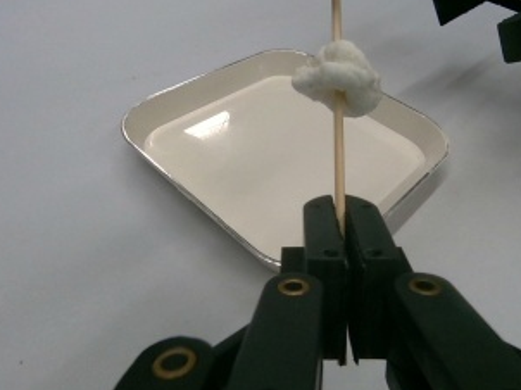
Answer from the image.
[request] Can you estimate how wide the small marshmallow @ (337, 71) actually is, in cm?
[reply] 2.6cm
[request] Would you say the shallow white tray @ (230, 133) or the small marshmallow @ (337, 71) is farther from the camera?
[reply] the shallow white tray
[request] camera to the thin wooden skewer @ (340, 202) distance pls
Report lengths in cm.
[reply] 10.6cm
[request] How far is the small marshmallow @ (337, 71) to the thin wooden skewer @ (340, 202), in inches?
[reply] 1.7in
